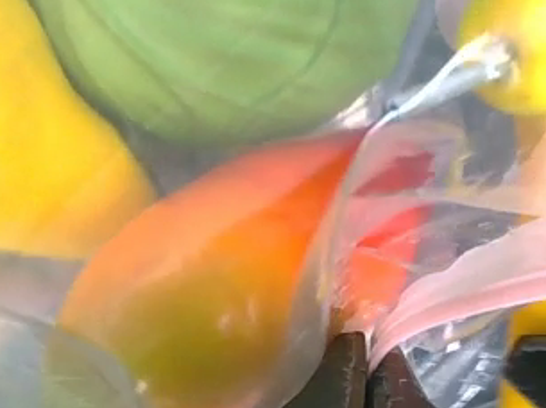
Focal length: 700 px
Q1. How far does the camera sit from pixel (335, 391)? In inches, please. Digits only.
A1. 4.2

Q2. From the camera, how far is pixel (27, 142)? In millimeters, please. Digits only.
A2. 201

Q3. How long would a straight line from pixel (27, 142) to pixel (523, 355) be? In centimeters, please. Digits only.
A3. 14.1

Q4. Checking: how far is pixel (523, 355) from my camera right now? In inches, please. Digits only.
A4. 5.7

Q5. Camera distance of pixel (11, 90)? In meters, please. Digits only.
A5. 0.200

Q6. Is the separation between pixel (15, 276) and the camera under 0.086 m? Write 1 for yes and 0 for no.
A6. 0

